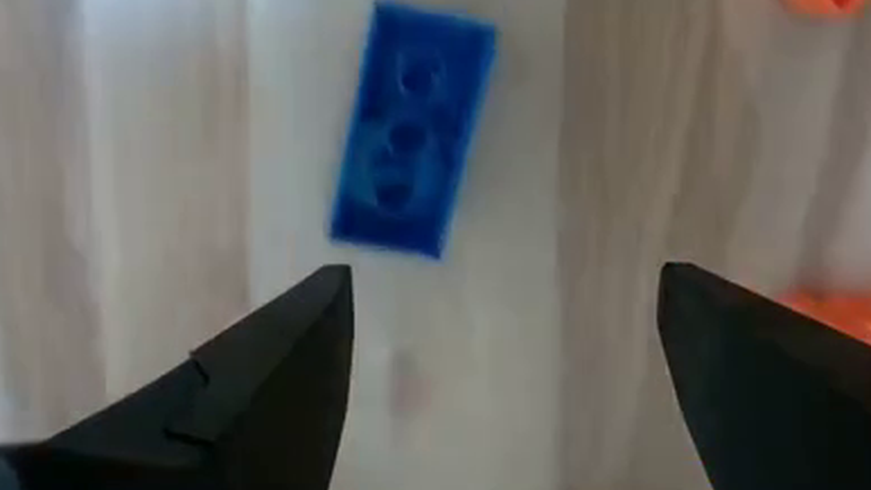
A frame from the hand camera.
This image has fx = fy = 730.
the blue brick width	31mm.
max dimension of the blue brick	63mm.
distance the blue brick seen at (414, 127) to the worktop seen at (50, 100)	98mm.
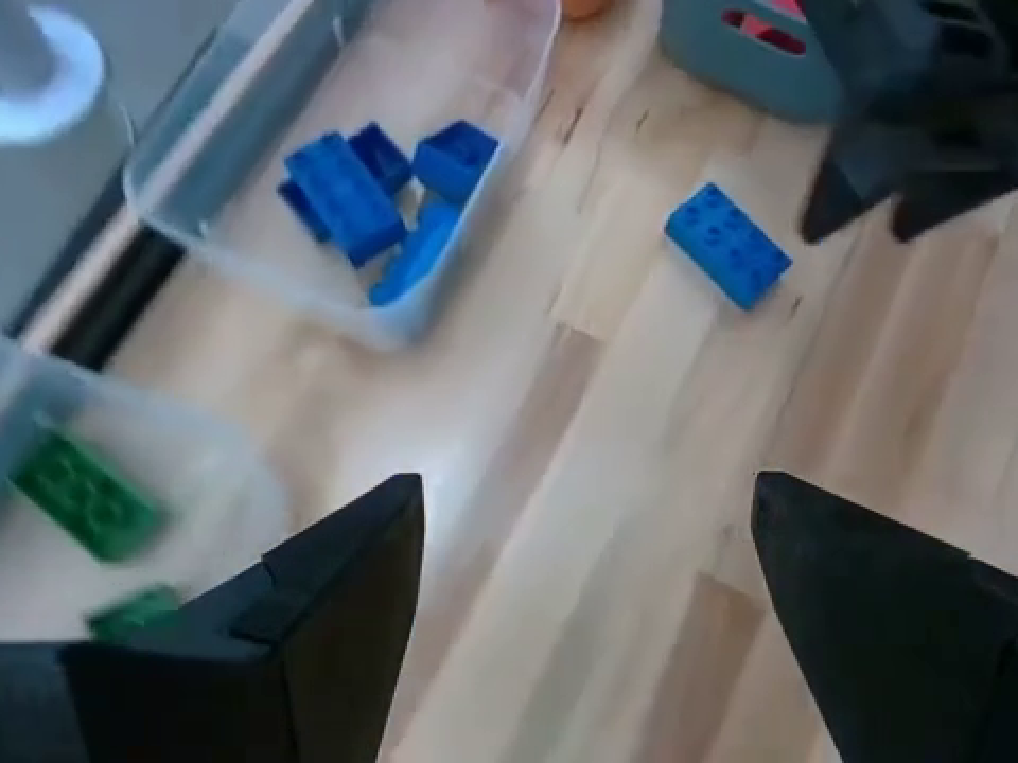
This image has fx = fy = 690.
the loose blue block width	38mm.
max dimension of the loose blue block	68mm.
